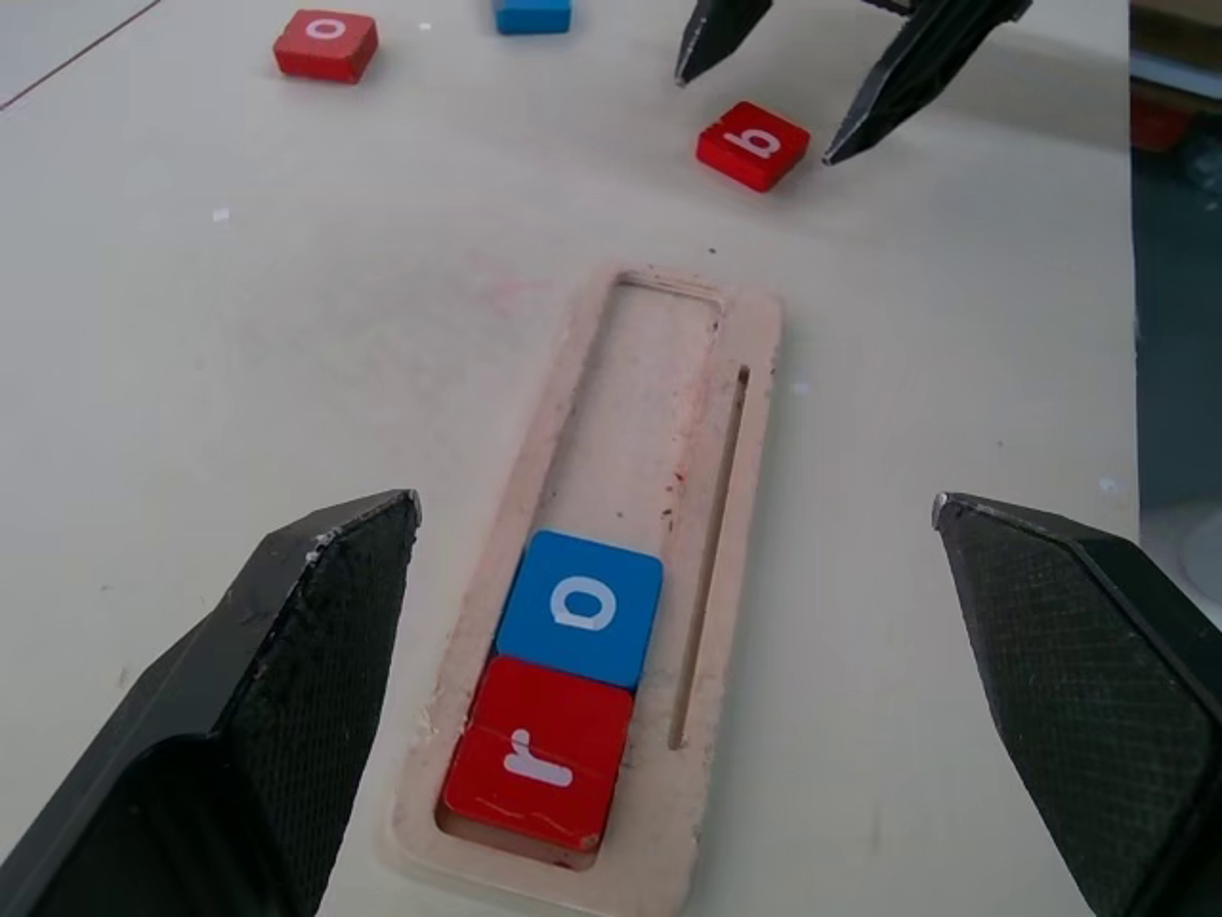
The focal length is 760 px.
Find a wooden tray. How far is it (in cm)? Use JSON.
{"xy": [642, 444], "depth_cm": 19.8}
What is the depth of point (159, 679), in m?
0.06
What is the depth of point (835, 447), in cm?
20.3
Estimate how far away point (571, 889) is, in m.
0.14
